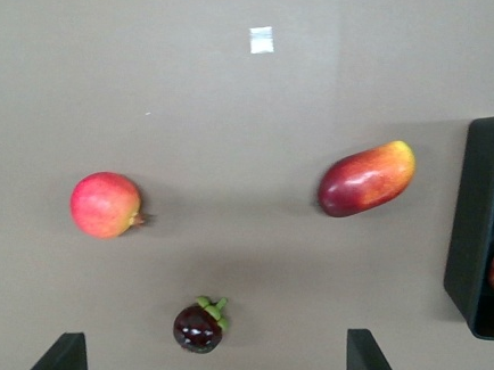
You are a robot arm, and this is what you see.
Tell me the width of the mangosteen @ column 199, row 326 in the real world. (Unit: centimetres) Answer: 6.4 cm
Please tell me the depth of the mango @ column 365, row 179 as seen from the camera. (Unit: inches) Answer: 19.1 in
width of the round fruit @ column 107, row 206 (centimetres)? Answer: 8.1 cm
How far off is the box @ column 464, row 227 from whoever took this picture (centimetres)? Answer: 50.8 cm
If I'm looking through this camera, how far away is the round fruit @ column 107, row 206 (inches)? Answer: 19.4 in
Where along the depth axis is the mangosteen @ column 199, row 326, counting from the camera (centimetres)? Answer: 52.8 cm
